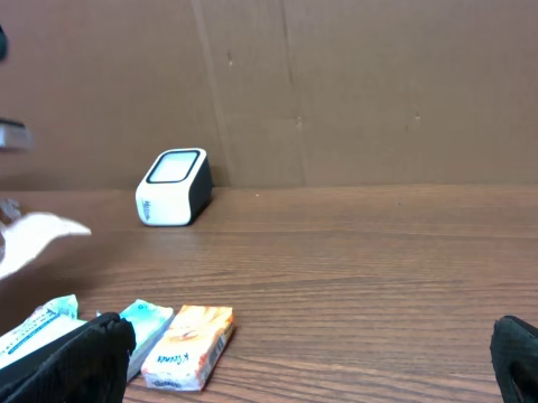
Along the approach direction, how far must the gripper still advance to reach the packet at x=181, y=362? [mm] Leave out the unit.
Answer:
137
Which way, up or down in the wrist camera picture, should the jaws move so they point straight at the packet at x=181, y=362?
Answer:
down
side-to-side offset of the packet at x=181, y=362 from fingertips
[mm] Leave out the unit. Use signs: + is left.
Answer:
+111
